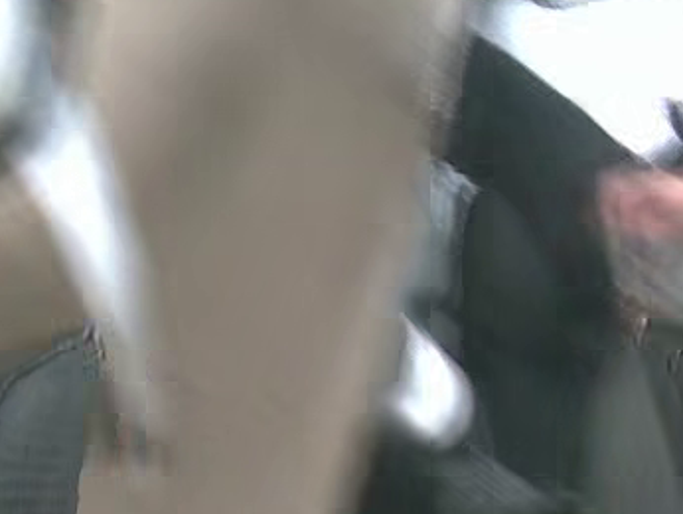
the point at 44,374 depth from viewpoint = 3 inches
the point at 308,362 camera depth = 8 inches
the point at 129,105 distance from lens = 8 inches
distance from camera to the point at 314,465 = 7 inches
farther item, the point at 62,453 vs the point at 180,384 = the point at 180,384
